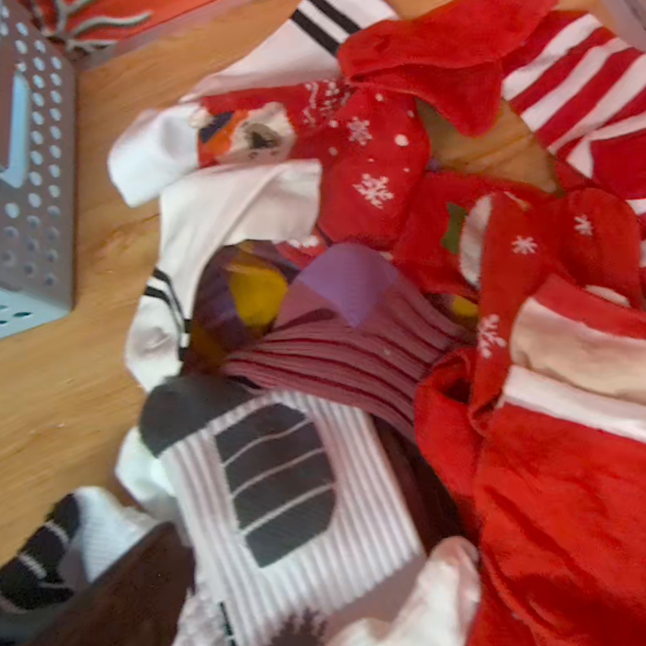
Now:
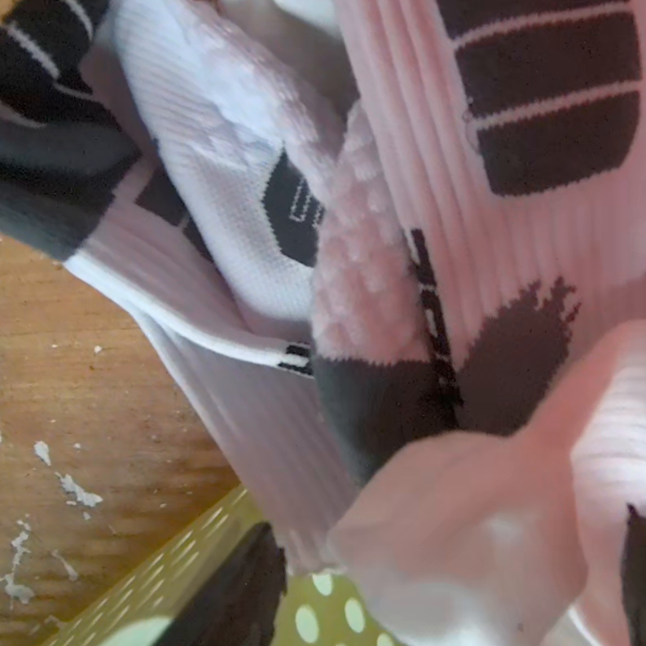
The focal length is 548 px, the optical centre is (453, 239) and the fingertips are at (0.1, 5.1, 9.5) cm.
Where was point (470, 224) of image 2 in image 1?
[248, 589]
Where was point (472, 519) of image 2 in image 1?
out of view
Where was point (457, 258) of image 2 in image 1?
[243, 612]
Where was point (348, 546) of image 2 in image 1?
out of view
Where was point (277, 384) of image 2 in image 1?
out of view
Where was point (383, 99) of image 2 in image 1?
[199, 536]
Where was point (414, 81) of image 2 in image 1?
[213, 521]
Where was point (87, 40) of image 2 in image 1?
[63, 549]
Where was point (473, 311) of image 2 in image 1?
[256, 644]
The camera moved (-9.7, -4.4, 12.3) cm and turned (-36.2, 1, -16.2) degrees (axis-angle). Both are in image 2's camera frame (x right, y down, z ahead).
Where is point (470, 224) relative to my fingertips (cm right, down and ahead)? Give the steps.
Same point in image 1: (248, 589)
Lens distortion: small
Without the rotation = (248, 589) rotated by (36.2, -1, 16.2) degrees = (232, 148)
Disparity in x = 232 - 470 = -238 px
Pixels from centre = 232 - 453 = -221 px
Depth = (focal length * move right - pixels from centre * move ahead) / disparity = (548 * (-9.7) - (-221) * 12.3) / (-238) = (-5315.6 - (-2718.3)) / (-238) = -2597.3 / (-238) = 10.9 cm
Right of the camera = (x - centre x) * depth / focal length = (470 - 453) * 10.9 / 548 = 0.3 cm
Down from the camera = (y - centre y) * depth / focal length = (224 - 239) * 10.9 / 548 = -0.3 cm
From the fingertips = (right, down, depth) - fingertips = (0.3, -0.3, 10.9) - (0.1, 5.1, 9.5) = (0.2, -5.4, 1.4) cm
Would the fingertips close on that exact spot? no
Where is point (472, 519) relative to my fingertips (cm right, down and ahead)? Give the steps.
Same point in image 1: out of view, so can't triangulate
Depth ≈ 9.2 cm
Right of the camera ≈ 0.3 cm
Down from the camera ≈ 4.4 cm
From the fingertips = (right, down, depth) - fingertips = (0.3, 4.4, 9.2) - (0.1, 5.1, 9.5) = (0.2, -0.7, -0.3) cm
Would the fingertips close on that exact spot? yes
